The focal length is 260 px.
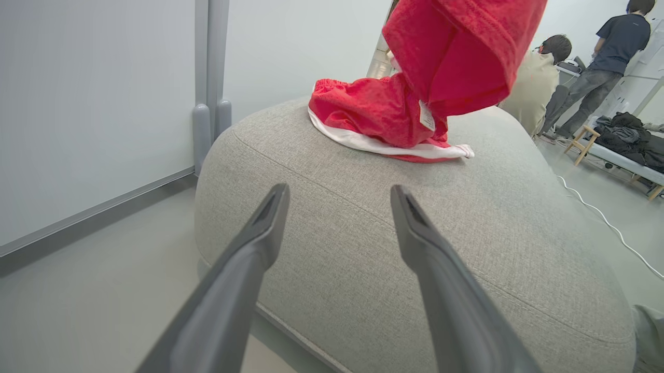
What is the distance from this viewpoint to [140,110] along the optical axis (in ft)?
1.464

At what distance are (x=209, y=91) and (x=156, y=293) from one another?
16.39 inches

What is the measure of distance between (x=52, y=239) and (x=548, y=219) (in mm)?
802

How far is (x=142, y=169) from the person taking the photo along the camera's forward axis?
502mm

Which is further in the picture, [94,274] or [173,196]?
[173,196]

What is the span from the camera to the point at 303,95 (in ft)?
2.964

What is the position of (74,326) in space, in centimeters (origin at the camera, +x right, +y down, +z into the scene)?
(-38.9, 22.4, 35.4)

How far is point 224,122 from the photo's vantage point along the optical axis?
2.046 ft

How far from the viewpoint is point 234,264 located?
6.9 centimetres

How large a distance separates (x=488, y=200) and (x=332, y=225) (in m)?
0.186

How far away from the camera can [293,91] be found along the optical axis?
33.20 inches

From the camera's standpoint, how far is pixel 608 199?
188.2 centimetres

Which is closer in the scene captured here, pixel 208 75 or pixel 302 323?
pixel 302 323

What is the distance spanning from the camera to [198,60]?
503mm

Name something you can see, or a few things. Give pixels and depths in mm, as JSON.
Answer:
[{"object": "red jersey", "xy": [461, 47], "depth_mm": 203}, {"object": "seat", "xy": [362, 248], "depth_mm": 253}]

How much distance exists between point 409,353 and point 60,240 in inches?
24.54

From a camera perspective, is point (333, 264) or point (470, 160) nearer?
point (333, 264)

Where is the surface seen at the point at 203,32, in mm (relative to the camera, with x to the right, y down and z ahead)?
(-251, -285, 485)
